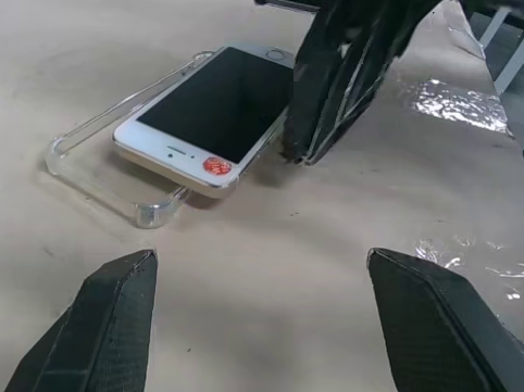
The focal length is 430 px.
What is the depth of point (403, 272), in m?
0.08
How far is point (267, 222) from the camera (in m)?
0.17
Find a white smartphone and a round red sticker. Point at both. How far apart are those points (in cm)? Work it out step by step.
White smartphone: pixel (198, 135), depth ≈ 18.4 cm
Round red sticker: pixel (215, 166), depth ≈ 17.1 cm
Gap across the image ≈ 1.8 cm
Depth gap = 18.4 - 17.1 = 1.3 cm
Straight-line distance = √(gap across the image² + depth gap²) = √(1.8² + 1.3²) = 2.2 cm
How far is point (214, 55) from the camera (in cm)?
23.2
